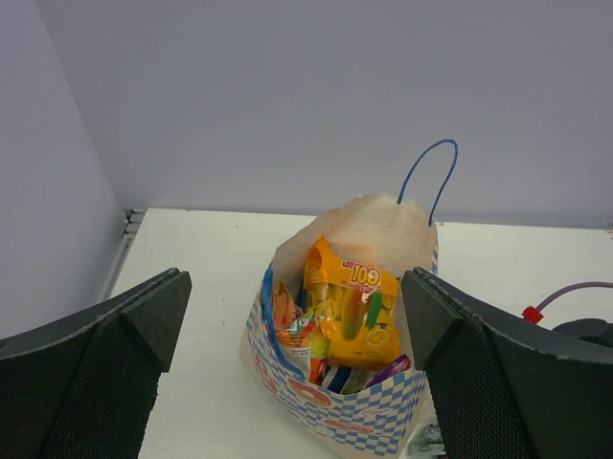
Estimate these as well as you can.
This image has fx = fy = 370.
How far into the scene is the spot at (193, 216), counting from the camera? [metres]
Close to 0.804 metres.

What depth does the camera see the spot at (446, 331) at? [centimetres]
Roughly 8.6 centimetres from the viewpoint.

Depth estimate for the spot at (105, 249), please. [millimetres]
I'd say 748 millimetres.

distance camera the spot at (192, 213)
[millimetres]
Estimated at 809 millimetres.

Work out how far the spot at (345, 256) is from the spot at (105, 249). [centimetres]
About 49.3 centimetres.

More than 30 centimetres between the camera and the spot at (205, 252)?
Yes

